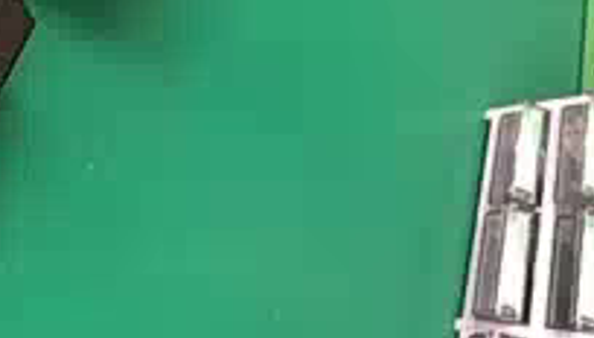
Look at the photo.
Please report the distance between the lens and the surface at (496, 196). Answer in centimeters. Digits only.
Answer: 46.6
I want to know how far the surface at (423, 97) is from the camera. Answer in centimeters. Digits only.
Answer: 44.7
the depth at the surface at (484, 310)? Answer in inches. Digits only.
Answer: 17.2
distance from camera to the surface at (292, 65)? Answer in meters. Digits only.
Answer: 0.348
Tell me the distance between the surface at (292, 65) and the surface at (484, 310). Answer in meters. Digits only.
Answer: 0.209
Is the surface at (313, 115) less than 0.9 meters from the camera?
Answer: yep
